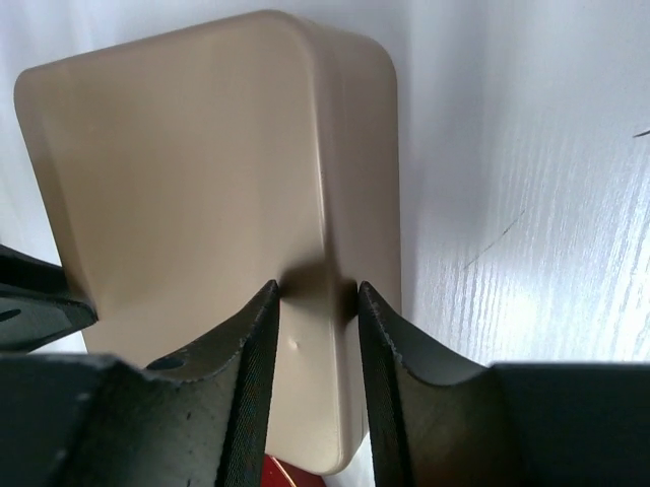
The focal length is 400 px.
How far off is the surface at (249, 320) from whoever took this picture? Roughly 4.1 in.
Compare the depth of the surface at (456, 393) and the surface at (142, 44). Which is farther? The surface at (142, 44).
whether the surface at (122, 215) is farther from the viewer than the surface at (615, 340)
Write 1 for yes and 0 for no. 1
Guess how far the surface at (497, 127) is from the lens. Roughly 6.0 in.
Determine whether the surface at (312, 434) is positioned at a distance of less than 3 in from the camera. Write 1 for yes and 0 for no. 0
